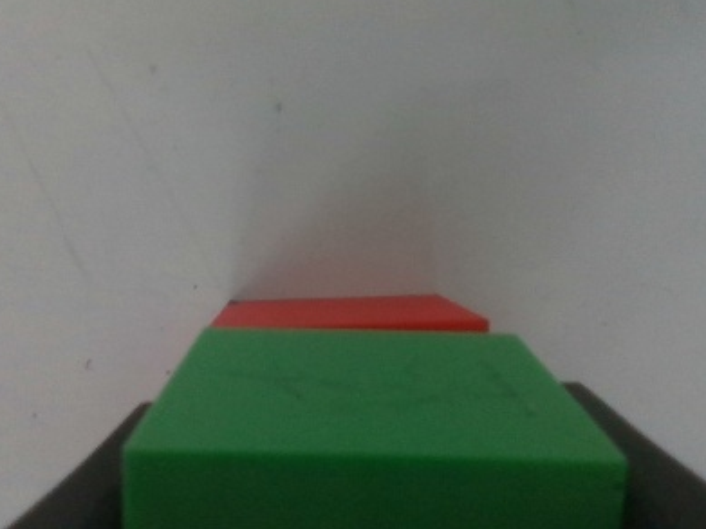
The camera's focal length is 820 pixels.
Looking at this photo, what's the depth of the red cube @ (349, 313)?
I'd estimate 18.3 centimetres.
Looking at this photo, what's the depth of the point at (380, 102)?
I'd estimate 19.2 centimetres.
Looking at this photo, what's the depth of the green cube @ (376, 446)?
I'd estimate 9.5 centimetres.
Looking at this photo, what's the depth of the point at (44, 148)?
I'd estimate 18.5 centimetres.
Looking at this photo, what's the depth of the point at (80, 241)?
I'd estimate 18.6 centimetres.
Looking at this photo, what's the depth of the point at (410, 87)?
I'd estimate 19.2 centimetres.
